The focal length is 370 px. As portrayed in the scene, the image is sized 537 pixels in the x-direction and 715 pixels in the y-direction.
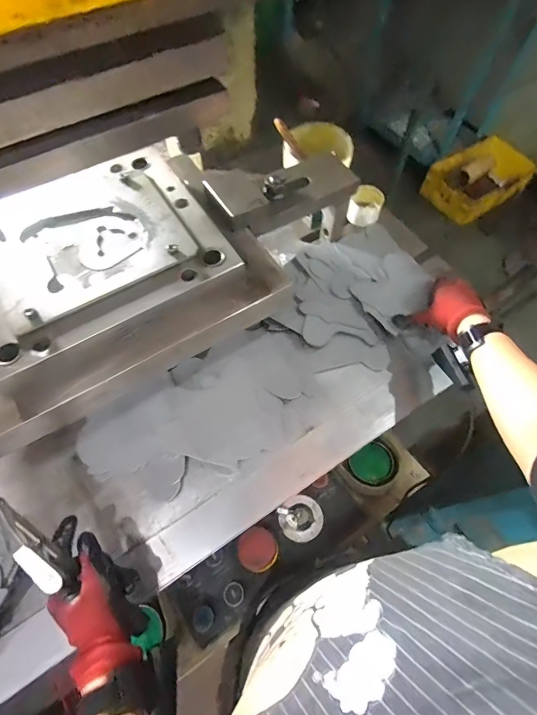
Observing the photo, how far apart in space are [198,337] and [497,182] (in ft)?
7.471

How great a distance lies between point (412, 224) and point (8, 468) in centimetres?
249.0

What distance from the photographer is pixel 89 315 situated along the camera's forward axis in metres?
0.445

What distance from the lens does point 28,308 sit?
1.435 feet

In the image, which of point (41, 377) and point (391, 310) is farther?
point (391, 310)

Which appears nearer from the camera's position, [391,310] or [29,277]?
[29,277]

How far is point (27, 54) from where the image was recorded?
200 millimetres

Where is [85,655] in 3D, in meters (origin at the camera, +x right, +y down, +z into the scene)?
(-0.180, 0.294, 0.367)

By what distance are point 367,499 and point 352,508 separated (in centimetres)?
3.1

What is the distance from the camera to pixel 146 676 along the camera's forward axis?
38.4 centimetres

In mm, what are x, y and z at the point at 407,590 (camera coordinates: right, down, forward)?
(94, 158, 252)

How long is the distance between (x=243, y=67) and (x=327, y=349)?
0.585 meters

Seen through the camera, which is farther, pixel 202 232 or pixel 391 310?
pixel 391 310

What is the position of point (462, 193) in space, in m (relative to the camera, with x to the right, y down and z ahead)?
(1.033, -0.874, 1.993)

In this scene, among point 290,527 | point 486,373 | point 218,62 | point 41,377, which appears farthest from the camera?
point 218,62

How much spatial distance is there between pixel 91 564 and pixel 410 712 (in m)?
0.339

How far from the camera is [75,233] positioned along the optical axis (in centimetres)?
50.2

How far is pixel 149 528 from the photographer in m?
0.513

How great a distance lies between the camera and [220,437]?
1.851ft

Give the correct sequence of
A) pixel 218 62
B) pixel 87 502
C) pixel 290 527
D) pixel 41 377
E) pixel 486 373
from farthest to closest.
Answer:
pixel 218 62
pixel 290 527
pixel 87 502
pixel 486 373
pixel 41 377

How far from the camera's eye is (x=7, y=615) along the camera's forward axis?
46.3cm

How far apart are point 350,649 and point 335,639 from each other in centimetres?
1.5

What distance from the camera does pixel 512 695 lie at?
178 millimetres
